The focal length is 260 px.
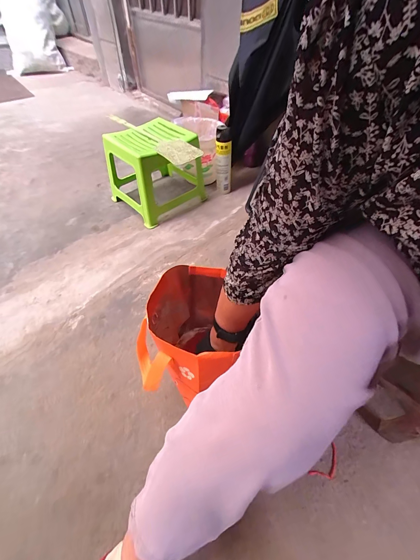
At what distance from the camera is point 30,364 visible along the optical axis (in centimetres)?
66.3

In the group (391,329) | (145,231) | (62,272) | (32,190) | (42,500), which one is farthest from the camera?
(32,190)

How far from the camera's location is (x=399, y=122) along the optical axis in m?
0.16

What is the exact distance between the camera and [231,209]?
110.6 cm

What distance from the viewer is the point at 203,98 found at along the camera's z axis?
3.656 feet

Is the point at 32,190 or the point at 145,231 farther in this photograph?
the point at 32,190

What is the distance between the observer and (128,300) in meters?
0.80

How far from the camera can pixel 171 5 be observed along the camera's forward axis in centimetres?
129.1

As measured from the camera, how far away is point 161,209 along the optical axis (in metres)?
1.02

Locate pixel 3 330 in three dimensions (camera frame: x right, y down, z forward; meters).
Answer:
(-0.597, 0.145, 0.740)

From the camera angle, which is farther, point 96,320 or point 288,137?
point 96,320

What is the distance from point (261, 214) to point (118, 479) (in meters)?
0.59

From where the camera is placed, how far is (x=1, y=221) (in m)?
1.04

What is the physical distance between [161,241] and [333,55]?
859 mm

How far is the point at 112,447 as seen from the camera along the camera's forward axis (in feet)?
1.84

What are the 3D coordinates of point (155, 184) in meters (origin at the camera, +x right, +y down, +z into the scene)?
(-0.256, -0.451, 1.211)

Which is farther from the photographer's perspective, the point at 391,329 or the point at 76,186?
the point at 76,186

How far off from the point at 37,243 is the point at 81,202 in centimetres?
27.4

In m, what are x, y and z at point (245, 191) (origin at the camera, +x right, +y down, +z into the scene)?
(0.166, -0.414, 1.189)

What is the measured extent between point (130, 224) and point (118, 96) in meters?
1.34

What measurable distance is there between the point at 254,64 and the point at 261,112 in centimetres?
15.2

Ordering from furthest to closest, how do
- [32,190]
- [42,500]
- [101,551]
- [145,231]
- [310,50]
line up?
[32,190], [145,231], [42,500], [101,551], [310,50]

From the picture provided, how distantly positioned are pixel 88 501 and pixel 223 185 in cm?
111.4
